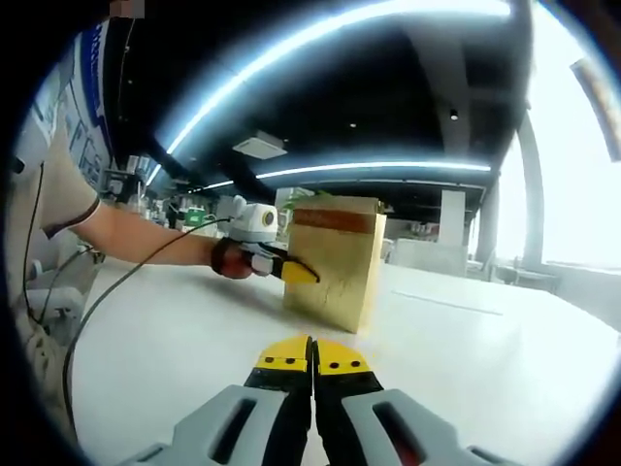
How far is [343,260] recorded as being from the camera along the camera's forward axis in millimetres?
254

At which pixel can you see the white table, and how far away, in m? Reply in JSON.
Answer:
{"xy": [194, 349], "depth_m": 0.141}

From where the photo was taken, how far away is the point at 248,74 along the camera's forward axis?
189.5cm

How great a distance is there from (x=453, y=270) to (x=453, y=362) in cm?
96.1

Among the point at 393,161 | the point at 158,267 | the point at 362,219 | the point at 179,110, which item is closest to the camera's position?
the point at 362,219

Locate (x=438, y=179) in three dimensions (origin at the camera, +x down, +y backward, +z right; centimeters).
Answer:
(-151.3, -438.8, 294.5)

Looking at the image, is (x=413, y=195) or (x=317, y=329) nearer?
(x=317, y=329)

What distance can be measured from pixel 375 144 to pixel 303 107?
5.072 ft

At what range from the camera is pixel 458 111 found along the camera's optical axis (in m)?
2.02

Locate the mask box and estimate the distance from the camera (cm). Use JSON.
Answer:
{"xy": [335, 267], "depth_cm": 26.0}

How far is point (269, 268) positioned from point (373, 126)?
3445mm

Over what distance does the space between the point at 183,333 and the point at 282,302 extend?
182mm

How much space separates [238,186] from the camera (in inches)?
220.45

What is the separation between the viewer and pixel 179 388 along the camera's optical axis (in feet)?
0.29

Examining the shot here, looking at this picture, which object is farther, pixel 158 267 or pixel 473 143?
pixel 473 143

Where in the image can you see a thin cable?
(105, 294)

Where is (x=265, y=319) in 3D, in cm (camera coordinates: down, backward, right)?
(10.3, -24.4, -7.0)

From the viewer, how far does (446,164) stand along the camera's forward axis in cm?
338.2

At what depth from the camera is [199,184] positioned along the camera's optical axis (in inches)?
212.99

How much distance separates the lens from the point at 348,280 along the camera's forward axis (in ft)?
0.82
